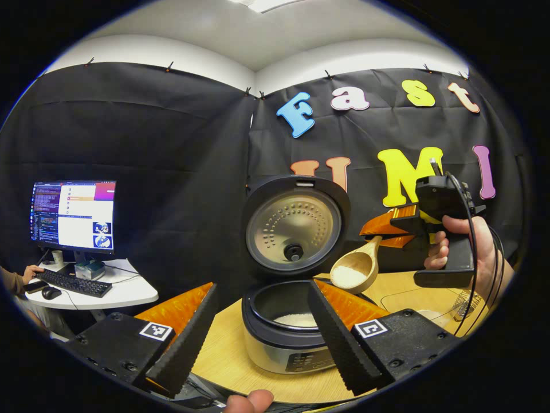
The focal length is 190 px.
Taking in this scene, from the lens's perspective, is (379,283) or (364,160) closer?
(379,283)

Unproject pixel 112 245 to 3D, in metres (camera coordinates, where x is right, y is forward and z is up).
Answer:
(-0.487, 0.373, -0.135)

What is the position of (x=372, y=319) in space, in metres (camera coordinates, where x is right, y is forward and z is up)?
(0.057, 0.074, -0.072)

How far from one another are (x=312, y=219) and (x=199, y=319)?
28.7 centimetres

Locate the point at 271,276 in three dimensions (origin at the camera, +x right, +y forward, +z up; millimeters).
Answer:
(-5, 355, -167)

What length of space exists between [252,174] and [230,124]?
0.38 meters

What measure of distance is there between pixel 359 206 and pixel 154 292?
2.863 ft

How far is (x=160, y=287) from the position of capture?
698 millimetres

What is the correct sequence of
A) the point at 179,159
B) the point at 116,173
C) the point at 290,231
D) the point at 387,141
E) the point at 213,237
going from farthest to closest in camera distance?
the point at 213,237, the point at 179,159, the point at 387,141, the point at 116,173, the point at 290,231

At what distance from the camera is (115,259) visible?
622 millimetres

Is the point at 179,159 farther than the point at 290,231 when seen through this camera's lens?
Yes

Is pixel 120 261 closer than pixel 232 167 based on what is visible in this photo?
Yes

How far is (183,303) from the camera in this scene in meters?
0.10

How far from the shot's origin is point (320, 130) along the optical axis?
2.869 feet

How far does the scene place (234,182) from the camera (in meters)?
1.01

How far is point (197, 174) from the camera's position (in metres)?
0.85

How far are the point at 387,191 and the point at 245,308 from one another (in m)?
0.73

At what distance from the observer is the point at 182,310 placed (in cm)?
8.7

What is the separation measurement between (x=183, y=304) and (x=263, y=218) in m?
0.23

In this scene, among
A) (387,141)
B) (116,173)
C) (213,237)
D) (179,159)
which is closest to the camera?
(116,173)

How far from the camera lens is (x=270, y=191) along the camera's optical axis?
288 mm

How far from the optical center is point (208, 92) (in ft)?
2.76

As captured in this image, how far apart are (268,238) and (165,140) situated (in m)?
0.77
